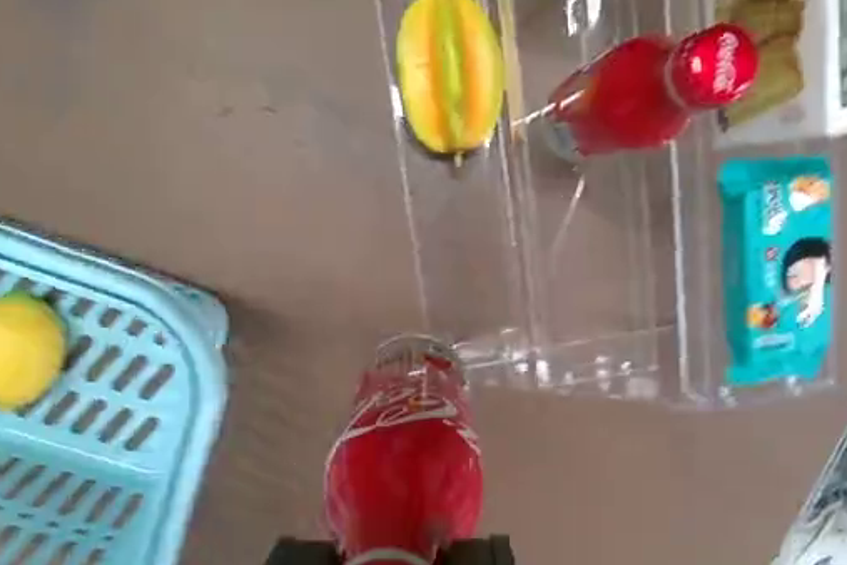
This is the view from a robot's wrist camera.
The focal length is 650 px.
**Question:** Would a stick that only spans the distance from the camera to the yellow fruit near (x=12, y=348) be long enough to touch the red drink bottle near (x=635, y=97) from the camera?
**Answer:** yes

**Question:** In a 1x2 grid whose cells are indexed by decreasing x, which cell contains the teal snack pack, column 1 or column 0?
**Answer:** column 0

**Question:** Which border of the frame, right or left, lies nearest the blue basket near (x=40, y=515)?
**Answer:** left

**Question:** Would a right-to-left scan of this photo reach the teal snack pack before the yellow fruit near (x=12, y=348)?
**Answer:** yes

